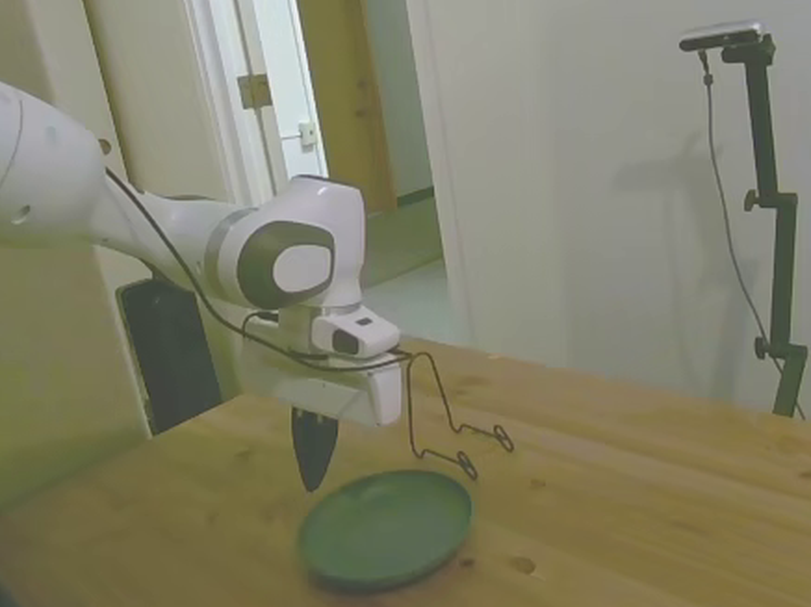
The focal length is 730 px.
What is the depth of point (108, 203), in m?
0.643
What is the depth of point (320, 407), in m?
0.783
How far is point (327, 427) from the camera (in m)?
0.795
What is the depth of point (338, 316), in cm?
75.6
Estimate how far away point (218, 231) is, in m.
0.678
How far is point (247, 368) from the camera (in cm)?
82.3
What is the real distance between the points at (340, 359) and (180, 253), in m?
0.188
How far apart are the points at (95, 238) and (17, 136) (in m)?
0.187
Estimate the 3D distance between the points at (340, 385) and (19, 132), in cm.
39.7
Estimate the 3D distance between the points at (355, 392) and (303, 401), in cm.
7.2
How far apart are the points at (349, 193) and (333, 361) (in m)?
0.174
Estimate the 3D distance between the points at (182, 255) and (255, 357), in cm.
17.0
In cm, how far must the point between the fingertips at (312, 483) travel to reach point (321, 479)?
1.2
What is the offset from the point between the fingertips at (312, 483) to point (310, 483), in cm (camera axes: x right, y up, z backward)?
0.1, 0.4, 1.3
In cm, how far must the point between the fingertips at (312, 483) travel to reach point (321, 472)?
2.0
